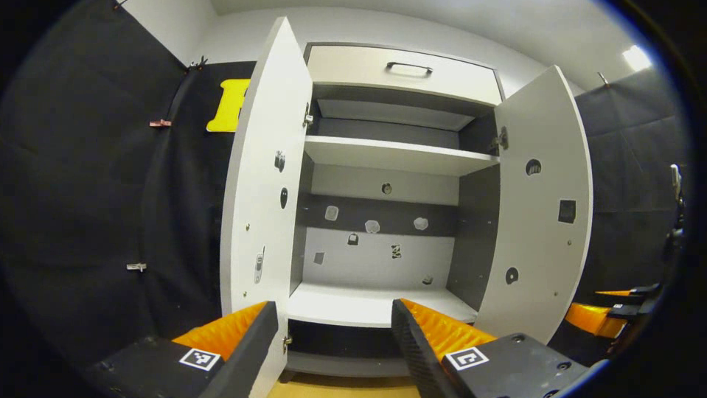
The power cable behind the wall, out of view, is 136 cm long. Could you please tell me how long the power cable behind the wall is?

136 cm

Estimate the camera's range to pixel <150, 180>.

0.646 metres.

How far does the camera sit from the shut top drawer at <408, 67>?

0.463 metres.

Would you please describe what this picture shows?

A wide-angle view shows a pale cupboard with both doors open and various stickers or small patches on its surfaces, flanked by black sheeting, with black and orange gripper fingers in the foreground.

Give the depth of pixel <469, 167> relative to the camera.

0.567 metres.

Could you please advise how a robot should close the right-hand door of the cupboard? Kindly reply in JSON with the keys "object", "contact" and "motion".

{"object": "right-hand cupboard door", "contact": "press gently on the door near its free edge, away from the hinges", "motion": "swing it slowly inwards along its arc until it is shut, keeping the gripper clear of the gap"}

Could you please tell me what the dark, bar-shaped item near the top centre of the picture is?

A drawer handle

